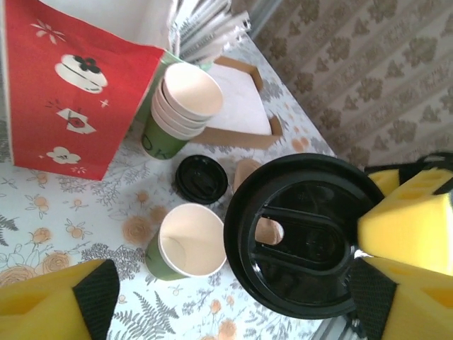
Input: If the gripper moved right, as seen from its wrist camera, would that carry it toward the black lid at <200, 180>?
A: yes B: no
Output: B: no
Input: After giving the photo a quarter turn to the left, is the gripper above or below the black lid at <200, 180>?
A: below B: above
Output: B: above
